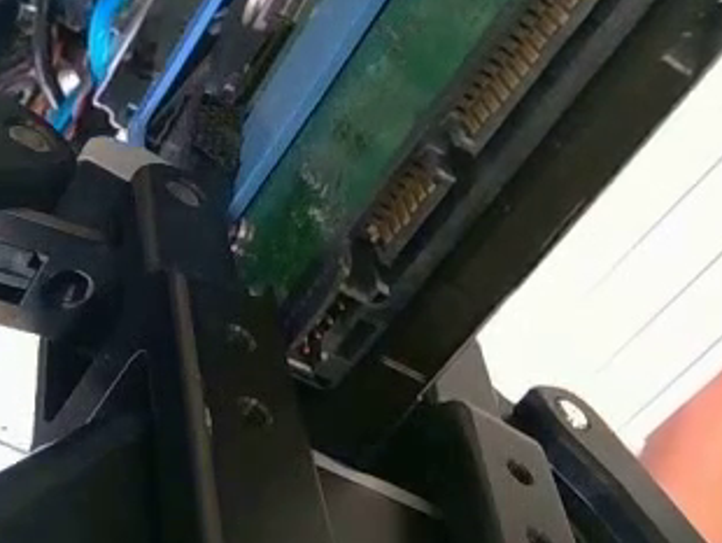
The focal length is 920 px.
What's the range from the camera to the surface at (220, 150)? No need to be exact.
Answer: 0.13 m.
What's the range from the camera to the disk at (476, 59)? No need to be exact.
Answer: 0.10 m.
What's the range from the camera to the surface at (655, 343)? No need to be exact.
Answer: 0.50 m.
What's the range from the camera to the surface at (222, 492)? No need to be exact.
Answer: 0.07 m.
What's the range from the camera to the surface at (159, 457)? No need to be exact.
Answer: 0.08 m.
